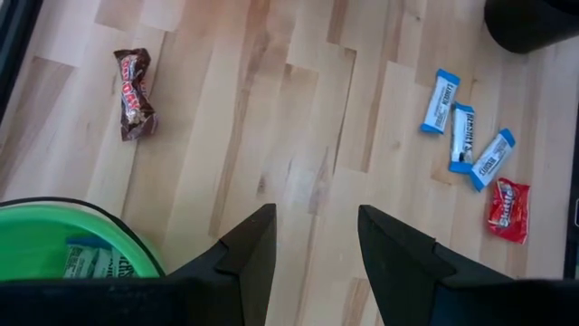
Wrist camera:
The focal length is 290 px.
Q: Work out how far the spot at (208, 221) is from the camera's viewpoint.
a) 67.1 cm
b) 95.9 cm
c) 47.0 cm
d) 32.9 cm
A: d
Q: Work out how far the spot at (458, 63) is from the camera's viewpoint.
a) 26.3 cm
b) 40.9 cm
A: b
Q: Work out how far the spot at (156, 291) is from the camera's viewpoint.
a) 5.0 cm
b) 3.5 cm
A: b
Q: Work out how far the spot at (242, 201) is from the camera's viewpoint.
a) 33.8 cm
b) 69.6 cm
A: a
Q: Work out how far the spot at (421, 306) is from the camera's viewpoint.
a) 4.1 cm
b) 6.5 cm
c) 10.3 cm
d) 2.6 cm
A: b
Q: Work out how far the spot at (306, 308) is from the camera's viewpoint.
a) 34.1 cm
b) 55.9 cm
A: a
